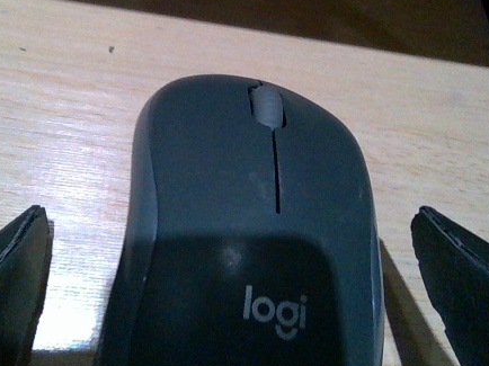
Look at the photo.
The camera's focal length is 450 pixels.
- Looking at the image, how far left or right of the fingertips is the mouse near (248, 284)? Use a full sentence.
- Lining my fingers up with the mouse takes a sideways move of 0.3 centimeters right.
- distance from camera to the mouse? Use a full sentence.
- The mouse lies at roughly 8.0 centimeters from the camera.
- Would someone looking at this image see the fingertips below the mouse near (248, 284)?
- No.
